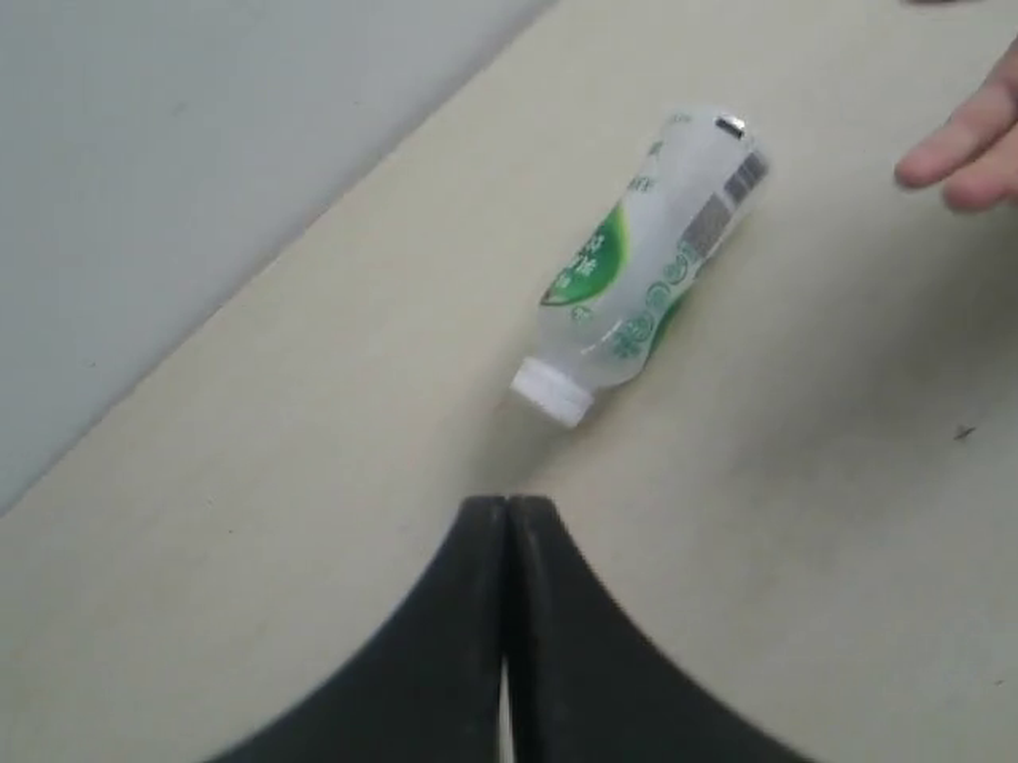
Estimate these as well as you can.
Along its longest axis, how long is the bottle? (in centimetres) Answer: 17.4
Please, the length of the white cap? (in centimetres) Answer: 4.0
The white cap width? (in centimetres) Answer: 2.0
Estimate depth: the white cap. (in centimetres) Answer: 38.6
